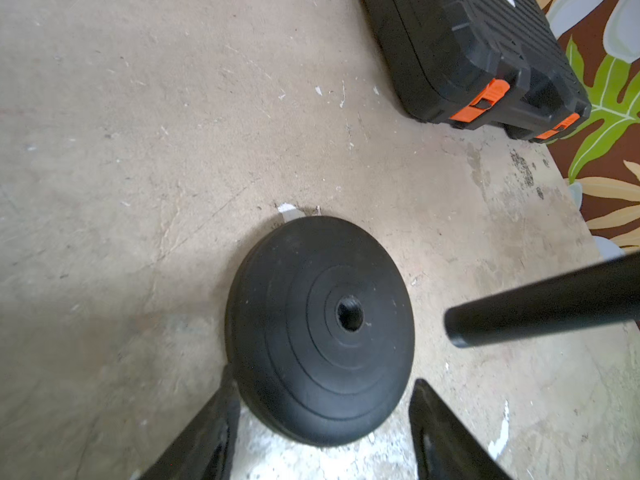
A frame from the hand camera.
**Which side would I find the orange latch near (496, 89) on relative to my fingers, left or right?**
right

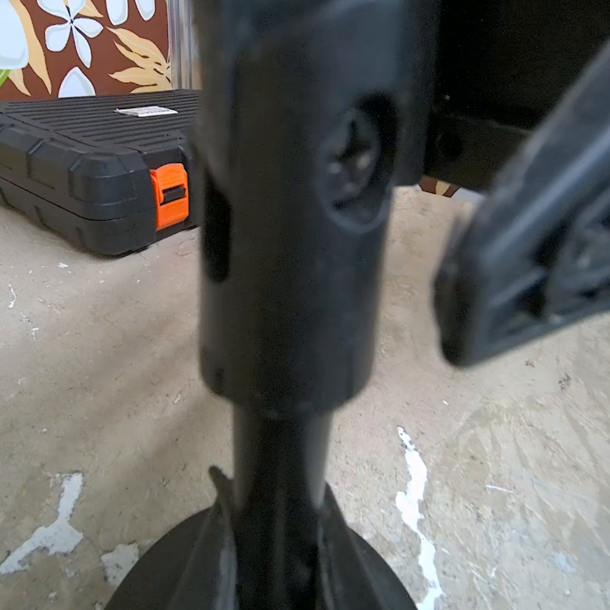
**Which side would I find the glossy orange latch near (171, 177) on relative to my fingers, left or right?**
left

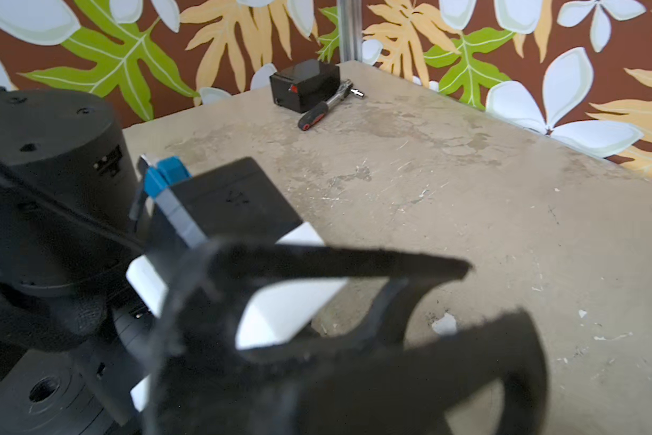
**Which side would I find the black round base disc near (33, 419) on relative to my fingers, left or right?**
left

